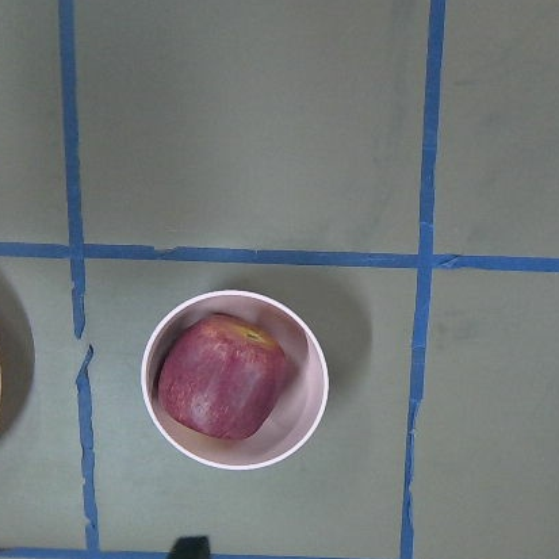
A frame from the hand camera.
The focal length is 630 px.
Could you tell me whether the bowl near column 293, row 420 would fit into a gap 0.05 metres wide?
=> no
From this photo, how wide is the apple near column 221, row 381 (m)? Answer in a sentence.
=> The apple near column 221, row 381 has a width of 0.077 metres.
